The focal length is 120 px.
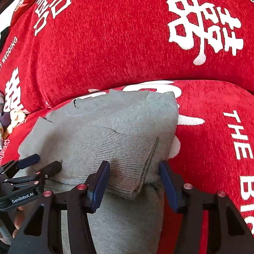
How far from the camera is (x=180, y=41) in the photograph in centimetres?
17.6

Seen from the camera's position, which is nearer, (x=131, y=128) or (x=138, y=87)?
(x=131, y=128)

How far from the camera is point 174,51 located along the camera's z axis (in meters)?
0.20

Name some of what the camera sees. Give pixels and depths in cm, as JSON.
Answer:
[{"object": "ribbed cuff", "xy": [129, 156], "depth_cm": 13.4}, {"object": "sweater", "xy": [117, 121], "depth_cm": 19.5}]

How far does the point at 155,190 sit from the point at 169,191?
29mm

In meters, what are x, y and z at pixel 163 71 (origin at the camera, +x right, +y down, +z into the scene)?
(0.081, -0.129, 0.248)

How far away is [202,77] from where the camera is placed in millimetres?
231

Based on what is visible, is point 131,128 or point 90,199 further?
point 131,128

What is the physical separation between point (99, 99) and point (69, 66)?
0.13 meters

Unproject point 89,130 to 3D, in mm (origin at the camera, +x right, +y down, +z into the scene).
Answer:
(-65, 6, 204)

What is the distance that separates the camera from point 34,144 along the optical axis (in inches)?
9.57

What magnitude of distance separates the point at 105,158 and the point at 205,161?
0.12 meters

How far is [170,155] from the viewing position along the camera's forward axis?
0.464ft

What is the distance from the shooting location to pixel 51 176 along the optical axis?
5.55 inches

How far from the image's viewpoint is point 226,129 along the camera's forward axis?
0.443 ft

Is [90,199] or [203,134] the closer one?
[90,199]

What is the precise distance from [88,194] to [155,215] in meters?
0.07

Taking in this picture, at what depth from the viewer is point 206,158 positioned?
0.395 ft
